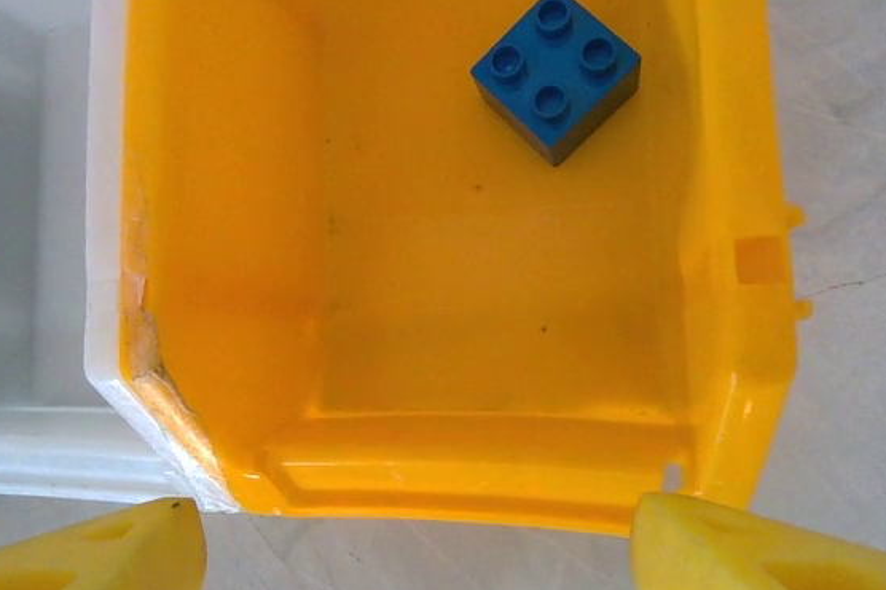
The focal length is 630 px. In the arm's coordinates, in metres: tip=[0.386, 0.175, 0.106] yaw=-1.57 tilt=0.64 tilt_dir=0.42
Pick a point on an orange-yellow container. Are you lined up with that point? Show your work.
Orange-yellow container: at (383, 314)
Spot straight below the gripper: (477, 476)
Gap right in the image ≈ -0.035 m
Gap up in the image ≈ 0.040 m
Image right, in the arm's axes = (cos(yaw), sin(yaw)) = (cos(-1.57), sin(-1.57)) = (0.001, -1.000)
Image up, in the arm's axes = (-sin(yaw), cos(yaw)) = (1.000, 0.001)
Move = gap right × image right + gap up × image up = -0.035 × (0.001, -1.000) + 0.040 × (1.000, 0.001) = (0.040, 0.035) m
New position = tip + move = (0.386, 0.175) + (0.040, 0.035) = (0.426, 0.210) m
Distance to move = √(0.040² + 0.035²) = 0.053 m
Lined up (within 0.02 m)? 0.053 ≥ 0.02, so no
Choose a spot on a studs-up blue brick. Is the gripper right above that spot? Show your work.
Studs-up blue brick: at (560, 74)
Spot straight below the gripper: (477, 476)
Gap right in the image ≈ 0.021 m
Gap up in the image ≈ 0.098 m
Image right, in the arm's axes = (cos(yaw), sin(yaw)) = (cos(-1.57), sin(-1.57)) = (0.001, -1.000)
Image up, in the arm's axes = (-sin(yaw), cos(yaw)) = (1.000, 0.001)
Move = gap right × image right + gap up × image up = 0.021 × (0.001, -1.000) + 0.098 × (1.000, 0.001) = (0.098, -0.021) m
New position = tip + move = (0.386, 0.175) + (0.098, -0.021) = (0.484, 0.154) m
Distance to move = √(0.098² + (-0.021)²) = 0.100 m
Lined up (within 0.02 m)? 0.100 ≥ 0.02, so no
